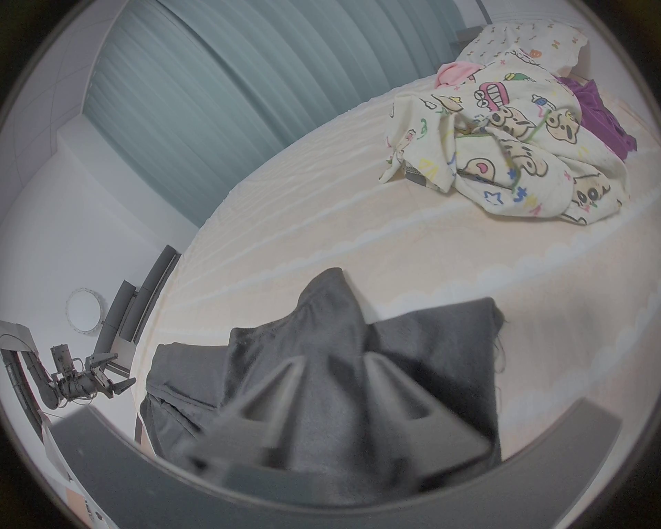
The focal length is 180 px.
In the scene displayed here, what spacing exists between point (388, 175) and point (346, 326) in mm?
175

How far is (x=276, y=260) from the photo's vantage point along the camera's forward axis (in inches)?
9.28

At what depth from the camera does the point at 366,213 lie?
0.626 feet

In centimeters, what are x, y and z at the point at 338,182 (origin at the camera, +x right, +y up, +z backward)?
(1.4, 13.3, -27.3)

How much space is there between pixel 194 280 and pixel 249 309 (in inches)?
13.98

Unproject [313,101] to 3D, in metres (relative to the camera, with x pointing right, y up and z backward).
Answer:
(-0.121, 1.143, -0.980)

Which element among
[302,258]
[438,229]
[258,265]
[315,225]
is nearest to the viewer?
[438,229]

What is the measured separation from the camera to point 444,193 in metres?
0.145

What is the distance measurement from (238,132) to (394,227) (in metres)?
1.672

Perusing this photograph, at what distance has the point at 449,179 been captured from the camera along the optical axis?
0.421ft

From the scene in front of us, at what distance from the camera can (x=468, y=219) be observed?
4.68 inches

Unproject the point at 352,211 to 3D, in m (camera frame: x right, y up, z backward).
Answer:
(0.026, 0.062, -0.206)

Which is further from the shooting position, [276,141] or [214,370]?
[276,141]

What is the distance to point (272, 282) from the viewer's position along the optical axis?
0.697 feet

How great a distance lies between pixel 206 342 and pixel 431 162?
0.357 metres

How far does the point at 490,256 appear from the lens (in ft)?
0.315

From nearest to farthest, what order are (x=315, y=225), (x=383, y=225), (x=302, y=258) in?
(x=383, y=225) < (x=302, y=258) < (x=315, y=225)

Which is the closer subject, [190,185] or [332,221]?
[332,221]

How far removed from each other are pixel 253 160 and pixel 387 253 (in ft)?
5.582

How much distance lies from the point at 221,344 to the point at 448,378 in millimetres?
246

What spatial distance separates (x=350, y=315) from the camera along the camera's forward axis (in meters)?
0.126

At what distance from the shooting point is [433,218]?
13.8 centimetres

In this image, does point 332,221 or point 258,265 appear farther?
point 258,265
